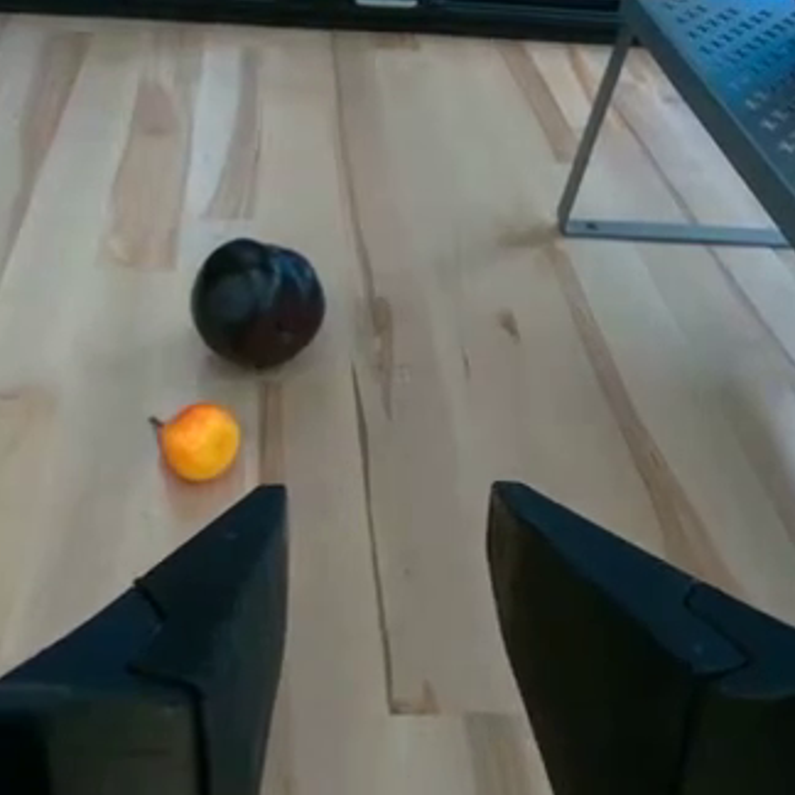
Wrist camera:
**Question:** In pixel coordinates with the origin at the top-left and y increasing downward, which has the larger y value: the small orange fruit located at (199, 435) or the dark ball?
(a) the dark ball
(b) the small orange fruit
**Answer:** b

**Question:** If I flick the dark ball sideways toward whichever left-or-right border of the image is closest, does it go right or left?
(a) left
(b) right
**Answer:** a

